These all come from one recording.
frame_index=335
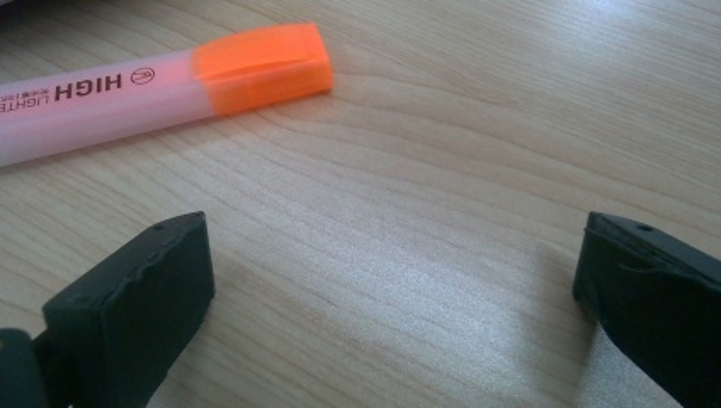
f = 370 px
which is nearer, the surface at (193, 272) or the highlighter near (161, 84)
surface at (193, 272)

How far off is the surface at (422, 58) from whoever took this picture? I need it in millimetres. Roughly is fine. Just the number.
134

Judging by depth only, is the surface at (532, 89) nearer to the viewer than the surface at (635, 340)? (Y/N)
N

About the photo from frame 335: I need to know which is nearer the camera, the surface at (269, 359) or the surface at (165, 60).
surface at (269, 359)

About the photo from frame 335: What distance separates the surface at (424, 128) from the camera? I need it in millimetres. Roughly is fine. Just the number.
120

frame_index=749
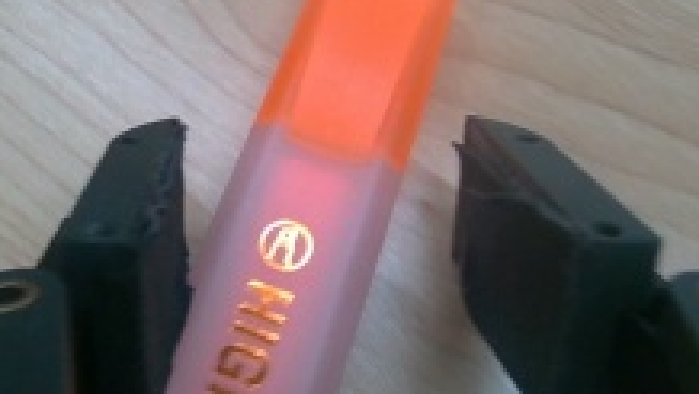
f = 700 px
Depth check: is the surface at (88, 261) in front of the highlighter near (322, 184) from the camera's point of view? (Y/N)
Y

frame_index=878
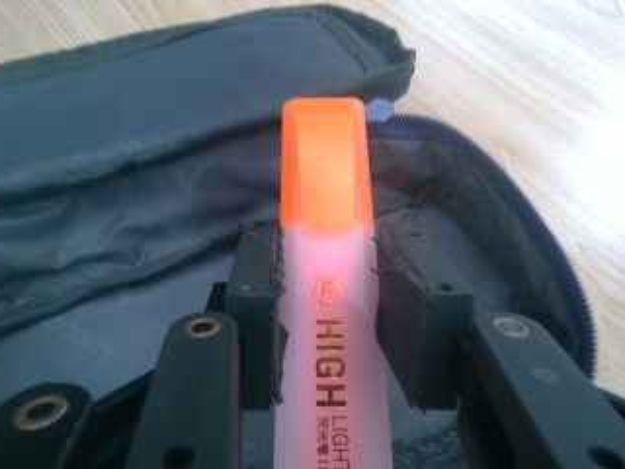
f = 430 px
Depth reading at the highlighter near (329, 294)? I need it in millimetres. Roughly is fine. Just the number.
92

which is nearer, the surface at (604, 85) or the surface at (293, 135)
surface at (293, 135)

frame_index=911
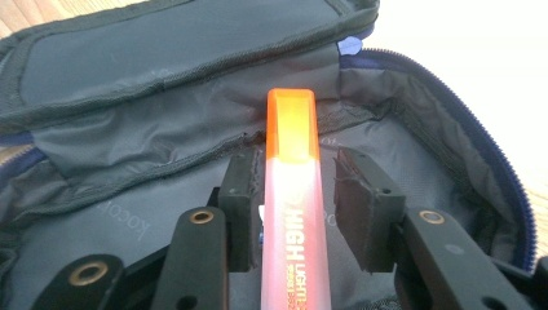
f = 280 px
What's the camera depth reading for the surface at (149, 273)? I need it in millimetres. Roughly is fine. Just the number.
60

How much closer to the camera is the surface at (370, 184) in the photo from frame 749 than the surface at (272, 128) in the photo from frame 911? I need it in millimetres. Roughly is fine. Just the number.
20

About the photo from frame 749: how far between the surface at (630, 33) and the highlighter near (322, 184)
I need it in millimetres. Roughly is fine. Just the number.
75

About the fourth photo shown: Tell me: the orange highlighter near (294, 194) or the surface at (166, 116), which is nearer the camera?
orange highlighter near (294, 194)

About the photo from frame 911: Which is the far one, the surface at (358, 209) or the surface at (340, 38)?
surface at (340, 38)

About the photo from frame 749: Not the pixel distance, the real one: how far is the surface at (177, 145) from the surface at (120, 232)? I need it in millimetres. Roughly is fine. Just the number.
22

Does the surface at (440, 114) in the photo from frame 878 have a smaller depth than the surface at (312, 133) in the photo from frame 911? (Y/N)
N

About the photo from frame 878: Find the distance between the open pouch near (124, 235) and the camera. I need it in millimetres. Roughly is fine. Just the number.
159

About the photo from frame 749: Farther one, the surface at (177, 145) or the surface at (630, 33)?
surface at (630, 33)

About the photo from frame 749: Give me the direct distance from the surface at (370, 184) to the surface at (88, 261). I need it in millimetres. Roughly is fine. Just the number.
39

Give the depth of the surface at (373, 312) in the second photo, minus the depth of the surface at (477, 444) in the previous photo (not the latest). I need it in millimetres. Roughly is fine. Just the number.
45

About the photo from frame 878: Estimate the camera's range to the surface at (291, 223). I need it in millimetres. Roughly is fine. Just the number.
99

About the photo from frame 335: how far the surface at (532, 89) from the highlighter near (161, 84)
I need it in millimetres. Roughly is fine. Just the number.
121

